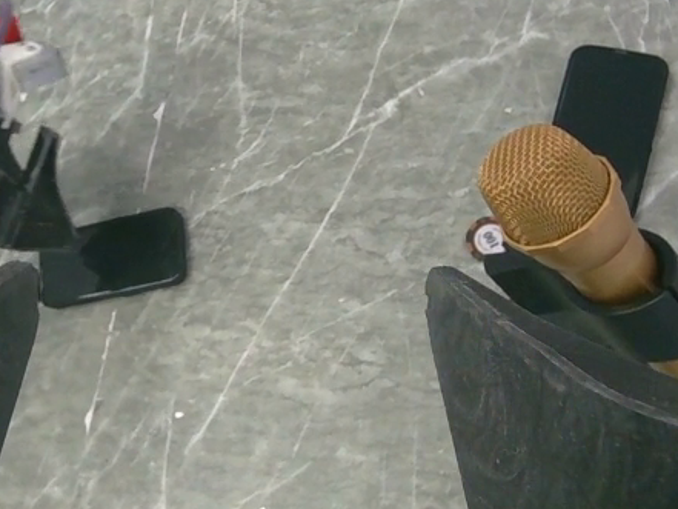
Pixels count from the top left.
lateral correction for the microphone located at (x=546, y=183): right
